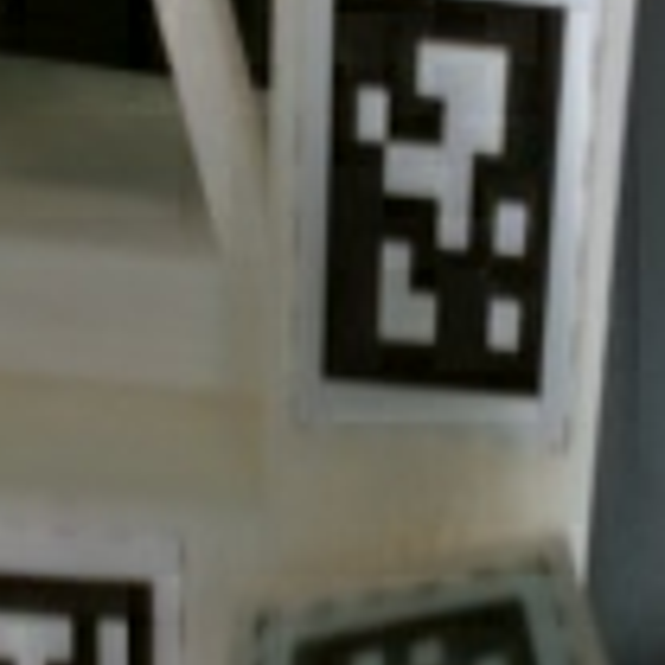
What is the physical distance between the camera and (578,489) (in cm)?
9.2

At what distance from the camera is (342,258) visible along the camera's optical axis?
88 millimetres

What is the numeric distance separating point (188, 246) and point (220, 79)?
11 millimetres

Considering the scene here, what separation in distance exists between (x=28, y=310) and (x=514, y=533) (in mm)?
47

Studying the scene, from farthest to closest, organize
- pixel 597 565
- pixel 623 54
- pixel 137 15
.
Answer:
pixel 597 565, pixel 137 15, pixel 623 54

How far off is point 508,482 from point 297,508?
0.064 feet

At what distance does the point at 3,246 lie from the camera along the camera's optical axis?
9.7 centimetres

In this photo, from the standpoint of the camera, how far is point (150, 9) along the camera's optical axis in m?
0.183

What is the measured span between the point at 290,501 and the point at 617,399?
12.1 centimetres

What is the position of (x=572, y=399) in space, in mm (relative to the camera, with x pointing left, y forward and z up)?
(-22, 90, -3)

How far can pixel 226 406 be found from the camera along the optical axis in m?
0.097

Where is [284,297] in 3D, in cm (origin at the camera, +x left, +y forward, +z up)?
(0.4, 9.0, 0.2)

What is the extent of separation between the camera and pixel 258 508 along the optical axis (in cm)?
9.3

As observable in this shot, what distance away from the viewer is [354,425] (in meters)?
0.091

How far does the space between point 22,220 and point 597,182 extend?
5.3cm

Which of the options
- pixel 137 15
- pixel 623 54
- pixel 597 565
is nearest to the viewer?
pixel 623 54

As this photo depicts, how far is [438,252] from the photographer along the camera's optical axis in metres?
0.088

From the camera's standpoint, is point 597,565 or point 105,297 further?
point 597,565

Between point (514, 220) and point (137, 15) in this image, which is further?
point (137, 15)

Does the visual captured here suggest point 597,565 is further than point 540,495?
Yes

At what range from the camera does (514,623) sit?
0.249 feet

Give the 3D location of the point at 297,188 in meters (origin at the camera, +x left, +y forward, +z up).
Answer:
(0.003, 0.087, 0.007)
